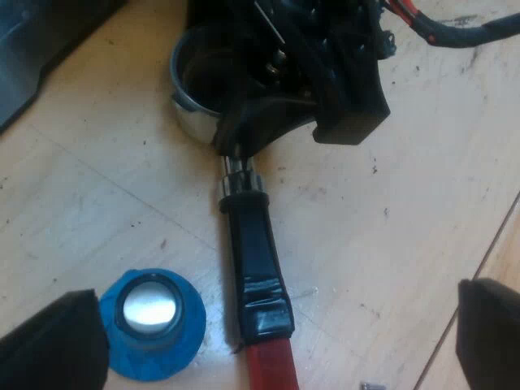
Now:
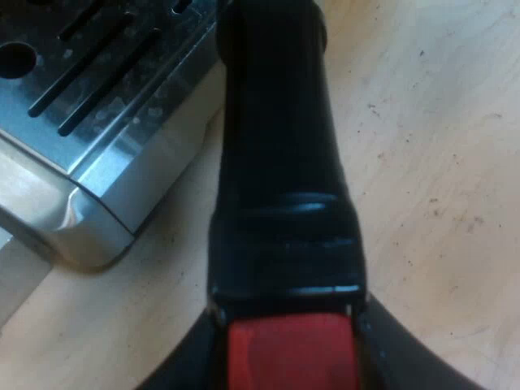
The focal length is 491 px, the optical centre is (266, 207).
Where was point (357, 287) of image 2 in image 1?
on the gripper
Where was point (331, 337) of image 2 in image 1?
moved
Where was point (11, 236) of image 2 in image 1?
out of view
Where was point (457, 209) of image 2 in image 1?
[302, 178]
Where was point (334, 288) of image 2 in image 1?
moved
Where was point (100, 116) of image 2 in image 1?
out of view
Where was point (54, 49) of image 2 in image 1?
out of view
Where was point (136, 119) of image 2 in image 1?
out of view
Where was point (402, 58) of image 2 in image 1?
hidden
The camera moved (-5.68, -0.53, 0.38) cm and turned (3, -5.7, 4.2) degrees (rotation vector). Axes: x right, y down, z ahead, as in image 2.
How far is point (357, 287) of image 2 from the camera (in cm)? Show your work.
Match in image 1: it moves with the camera, so can't triangulate
Depth by eye ≈ 8.8 cm
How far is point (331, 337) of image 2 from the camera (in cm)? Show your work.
Match in image 1: it moved, so can't triangulate
Depth by eye ≈ 8.5 cm
